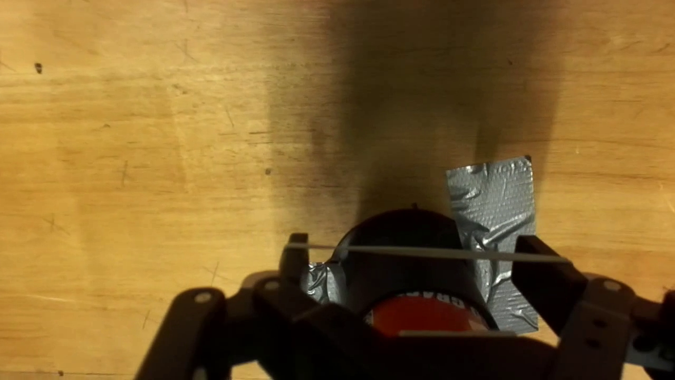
Prompt: What's the distance from my viewpoint to the spot at x=34, y=150 (cm)? Answer in JSON.
Response: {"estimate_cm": 24.1}

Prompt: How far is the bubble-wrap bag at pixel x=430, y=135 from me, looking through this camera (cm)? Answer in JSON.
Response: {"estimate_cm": null}

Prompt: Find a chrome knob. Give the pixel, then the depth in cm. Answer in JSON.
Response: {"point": null, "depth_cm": null}

